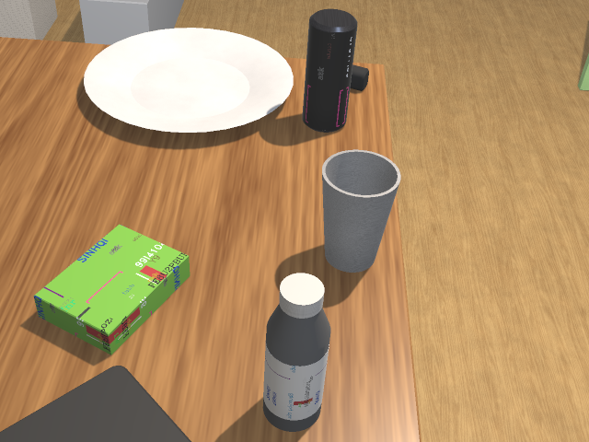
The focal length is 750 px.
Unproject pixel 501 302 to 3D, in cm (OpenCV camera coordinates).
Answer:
(51.2, 20.2, 184.9)

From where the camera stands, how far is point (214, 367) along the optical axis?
2.007 ft

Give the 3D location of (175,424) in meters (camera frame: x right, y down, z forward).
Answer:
(-0.089, 0.151, 0.557)

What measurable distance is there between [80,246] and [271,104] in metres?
0.299

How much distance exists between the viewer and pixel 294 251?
723mm

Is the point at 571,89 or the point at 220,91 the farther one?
the point at 571,89

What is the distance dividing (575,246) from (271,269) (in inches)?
60.59

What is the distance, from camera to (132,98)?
907 mm

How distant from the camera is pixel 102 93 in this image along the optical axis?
2.930 ft

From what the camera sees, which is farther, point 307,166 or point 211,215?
point 307,166

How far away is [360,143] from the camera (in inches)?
34.27

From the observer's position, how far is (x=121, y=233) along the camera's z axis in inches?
27.13

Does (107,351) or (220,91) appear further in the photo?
(220,91)

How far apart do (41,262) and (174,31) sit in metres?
0.443

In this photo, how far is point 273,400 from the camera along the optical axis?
553 mm

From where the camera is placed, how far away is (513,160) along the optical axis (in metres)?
2.319

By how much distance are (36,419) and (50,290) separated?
4.65 inches
